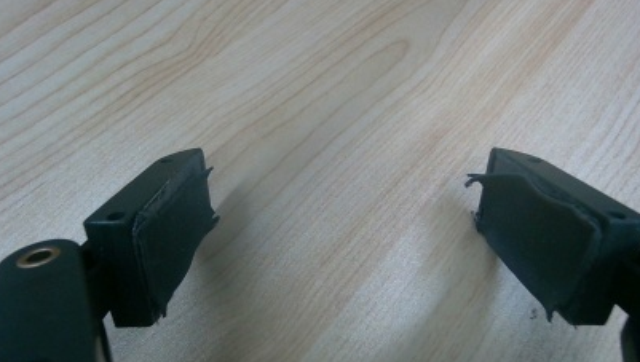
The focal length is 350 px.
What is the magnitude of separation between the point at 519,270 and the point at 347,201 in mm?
50

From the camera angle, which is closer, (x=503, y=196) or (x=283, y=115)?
(x=503, y=196)

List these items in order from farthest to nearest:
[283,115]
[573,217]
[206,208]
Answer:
1. [283,115]
2. [206,208]
3. [573,217]

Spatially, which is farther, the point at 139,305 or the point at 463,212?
the point at 463,212

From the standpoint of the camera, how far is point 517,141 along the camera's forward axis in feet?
0.388

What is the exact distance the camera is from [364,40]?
0.442 ft

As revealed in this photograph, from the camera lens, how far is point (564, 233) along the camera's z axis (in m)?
0.069

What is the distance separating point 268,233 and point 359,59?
0.242ft

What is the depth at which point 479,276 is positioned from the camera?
0.337ft

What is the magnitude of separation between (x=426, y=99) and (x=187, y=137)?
8.6 centimetres

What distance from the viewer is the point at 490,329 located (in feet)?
0.322

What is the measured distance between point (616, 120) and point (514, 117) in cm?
3.6

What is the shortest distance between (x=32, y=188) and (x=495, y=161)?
0.464ft

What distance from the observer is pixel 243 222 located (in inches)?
4.25

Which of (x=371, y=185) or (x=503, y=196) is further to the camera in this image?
(x=371, y=185)

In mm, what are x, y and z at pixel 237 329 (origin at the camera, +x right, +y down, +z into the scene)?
(-23, 42, 98)

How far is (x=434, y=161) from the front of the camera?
116mm

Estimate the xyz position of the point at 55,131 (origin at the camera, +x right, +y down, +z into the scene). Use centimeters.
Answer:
(-9.2, -1.7, 11.9)

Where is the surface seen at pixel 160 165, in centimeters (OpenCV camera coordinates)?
(-3.9, -0.4, 8.4)

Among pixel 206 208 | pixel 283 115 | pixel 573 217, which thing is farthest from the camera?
pixel 283 115

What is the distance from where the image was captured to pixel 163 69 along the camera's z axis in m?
0.129

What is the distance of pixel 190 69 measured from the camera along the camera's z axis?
12.9cm

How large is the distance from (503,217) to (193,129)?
3.91 inches
